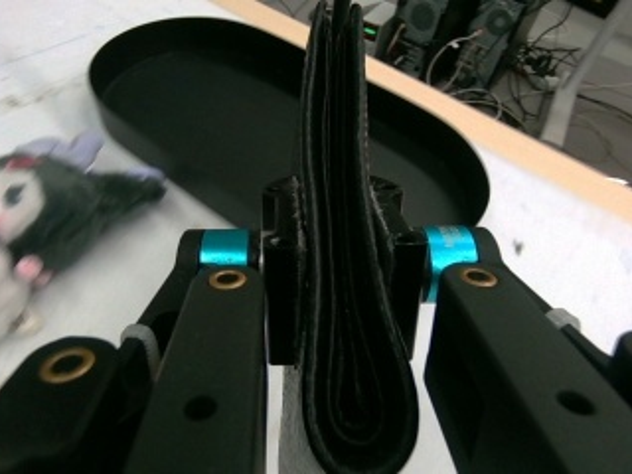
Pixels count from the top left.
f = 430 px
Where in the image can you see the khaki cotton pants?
Khaki cotton pants not visible
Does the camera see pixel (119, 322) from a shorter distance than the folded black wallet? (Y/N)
N
